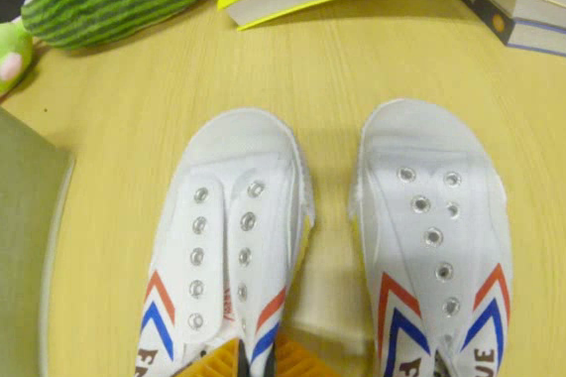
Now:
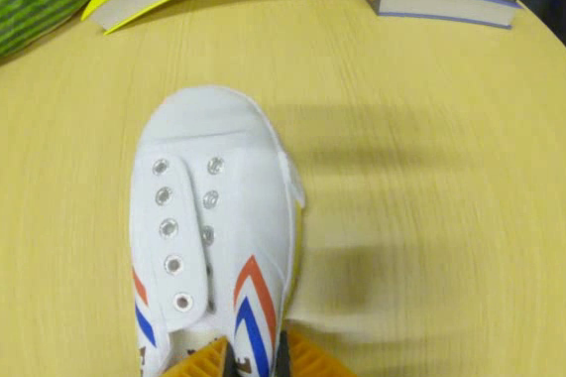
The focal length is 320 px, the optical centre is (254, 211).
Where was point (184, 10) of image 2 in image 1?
[330, 16]
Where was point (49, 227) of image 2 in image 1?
hidden
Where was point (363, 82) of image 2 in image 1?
[514, 110]
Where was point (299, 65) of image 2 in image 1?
[464, 88]
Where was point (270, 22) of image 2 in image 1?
[420, 40]
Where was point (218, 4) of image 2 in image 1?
[364, 15]
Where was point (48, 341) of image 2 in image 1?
hidden
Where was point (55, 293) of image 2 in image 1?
hidden
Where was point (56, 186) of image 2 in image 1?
hidden
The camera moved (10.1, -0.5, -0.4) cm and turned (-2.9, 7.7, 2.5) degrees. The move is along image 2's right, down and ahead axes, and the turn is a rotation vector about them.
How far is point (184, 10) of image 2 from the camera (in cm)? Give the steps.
Match in image 1: (330, 16)
Lens distortion: too large to triangulate
Depth: about 26.5 cm
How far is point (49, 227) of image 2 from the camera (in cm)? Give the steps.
Match in image 1: hidden, so can't triangulate
Depth: about 19.8 cm
